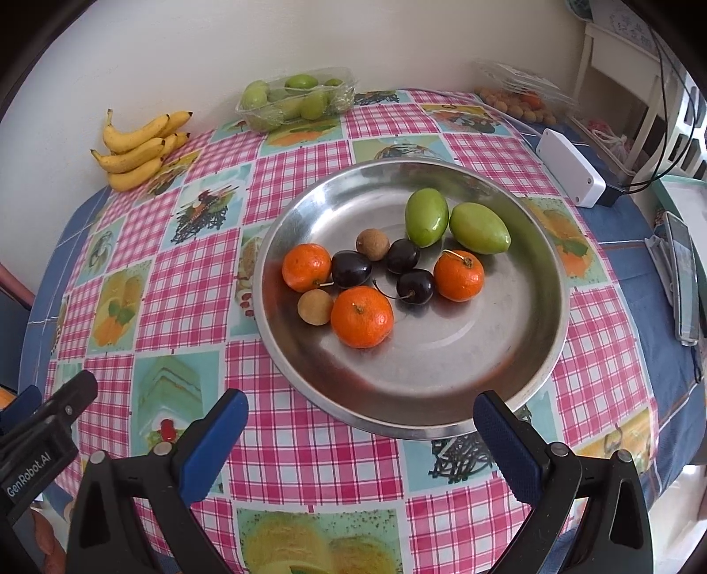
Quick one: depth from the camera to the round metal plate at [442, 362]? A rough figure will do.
0.18 m
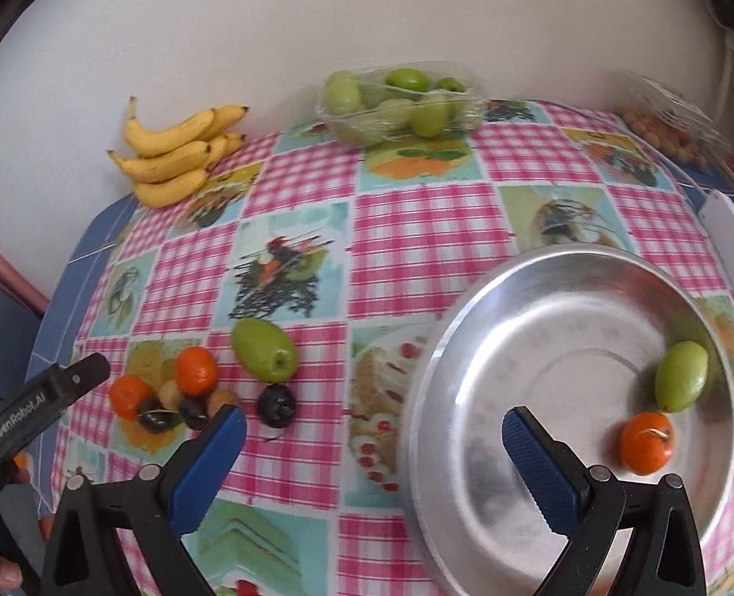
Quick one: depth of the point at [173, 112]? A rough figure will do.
0.36 m
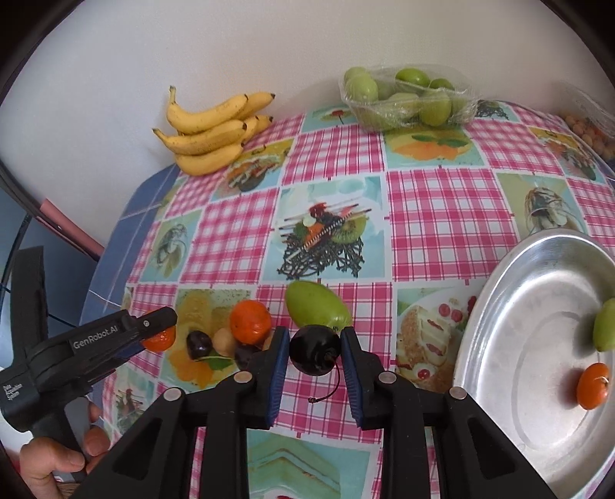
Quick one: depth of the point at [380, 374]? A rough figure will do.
0.08 m
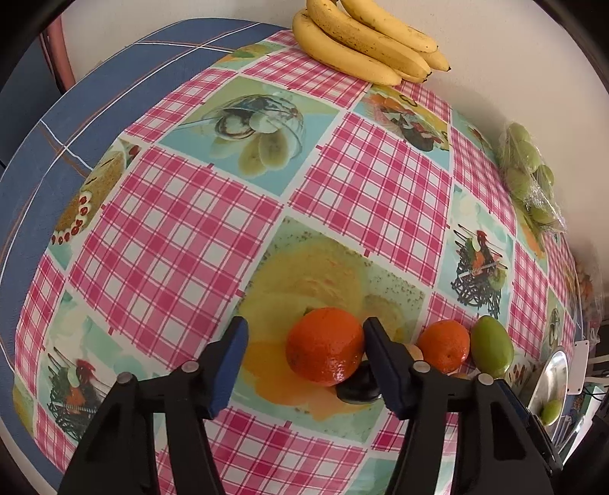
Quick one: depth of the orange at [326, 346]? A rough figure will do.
0.10 m
